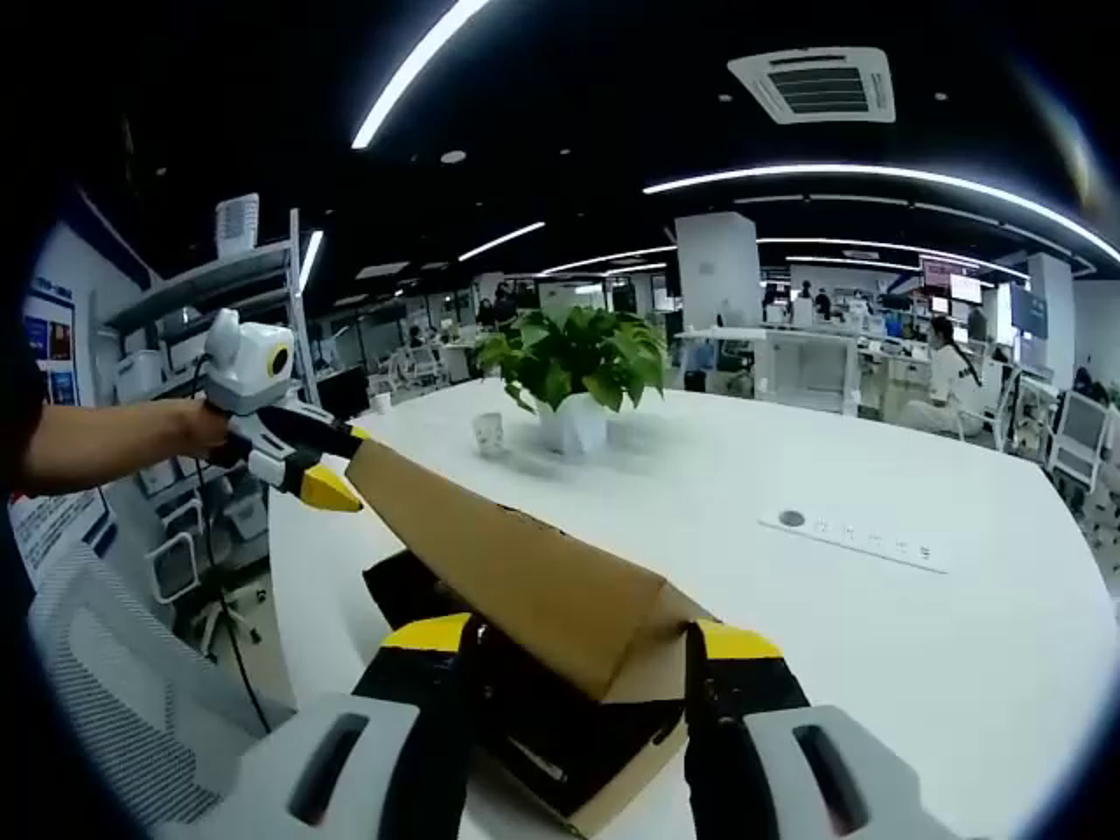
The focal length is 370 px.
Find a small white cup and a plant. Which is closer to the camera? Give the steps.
Small white cup: pixel (487, 424), depth ≈ 79.6 cm
Plant: pixel (604, 354), depth ≈ 67.2 cm
Comparison: 67.2 < 79.6
Answer: plant
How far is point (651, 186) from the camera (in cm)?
351.7
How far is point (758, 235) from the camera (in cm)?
504.6
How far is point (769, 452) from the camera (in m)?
0.66
